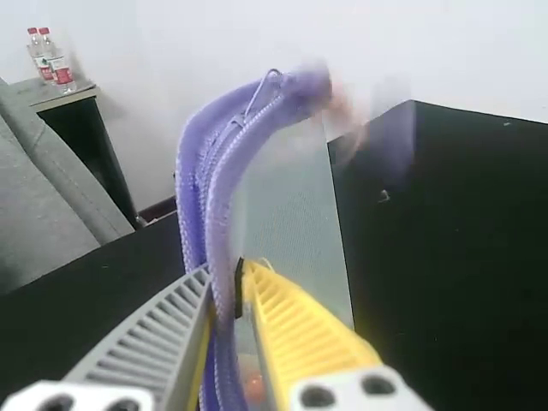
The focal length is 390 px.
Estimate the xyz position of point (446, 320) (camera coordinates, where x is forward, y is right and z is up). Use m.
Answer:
(0.278, 0.129, -0.086)

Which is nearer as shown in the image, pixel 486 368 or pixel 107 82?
pixel 486 368

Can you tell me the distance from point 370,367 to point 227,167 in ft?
0.217

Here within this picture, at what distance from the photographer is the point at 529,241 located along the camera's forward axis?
327 millimetres

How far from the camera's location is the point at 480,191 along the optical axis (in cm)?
38.9

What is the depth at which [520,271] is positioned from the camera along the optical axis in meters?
0.304

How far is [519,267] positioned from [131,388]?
1.061 ft

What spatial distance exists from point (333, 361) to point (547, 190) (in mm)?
394

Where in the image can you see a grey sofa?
(44, 223)

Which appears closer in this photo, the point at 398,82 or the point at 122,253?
the point at 122,253

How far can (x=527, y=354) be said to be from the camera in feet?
0.818

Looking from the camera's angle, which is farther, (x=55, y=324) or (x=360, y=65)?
(x=360, y=65)

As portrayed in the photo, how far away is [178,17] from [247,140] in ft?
4.177

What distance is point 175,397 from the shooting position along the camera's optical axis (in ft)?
0.252

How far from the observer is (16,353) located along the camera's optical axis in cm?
30.5

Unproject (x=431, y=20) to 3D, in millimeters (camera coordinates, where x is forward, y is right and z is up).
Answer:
(675, 288, 311)

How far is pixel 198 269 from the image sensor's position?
11.8cm

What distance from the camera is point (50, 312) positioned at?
0.334m
